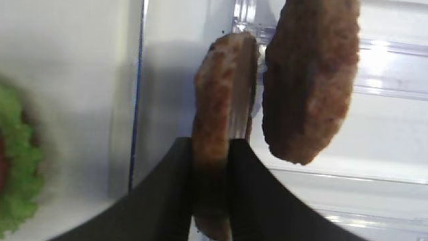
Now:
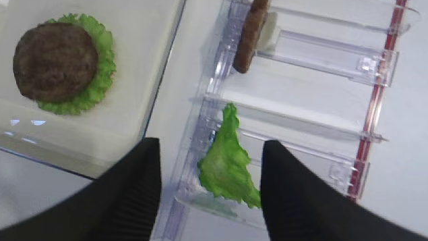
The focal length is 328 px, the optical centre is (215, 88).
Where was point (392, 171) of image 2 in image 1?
out of view
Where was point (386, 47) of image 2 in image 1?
out of view
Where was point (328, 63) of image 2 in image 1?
[406, 85]
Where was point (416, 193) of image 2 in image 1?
out of view
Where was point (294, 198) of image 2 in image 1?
on the gripper
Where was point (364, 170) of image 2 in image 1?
out of view
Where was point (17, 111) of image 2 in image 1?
out of view
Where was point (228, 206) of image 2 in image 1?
out of view
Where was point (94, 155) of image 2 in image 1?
out of view
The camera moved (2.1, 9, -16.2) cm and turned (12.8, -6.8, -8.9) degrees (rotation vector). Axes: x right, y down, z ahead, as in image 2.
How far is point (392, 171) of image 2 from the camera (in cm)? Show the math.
Match in image 1: out of view, so can't triangulate
Depth by eye ≈ 33.2 cm
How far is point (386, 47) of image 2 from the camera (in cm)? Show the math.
Match in image 1: out of view, so can't triangulate
Depth by eye ≈ 34.5 cm
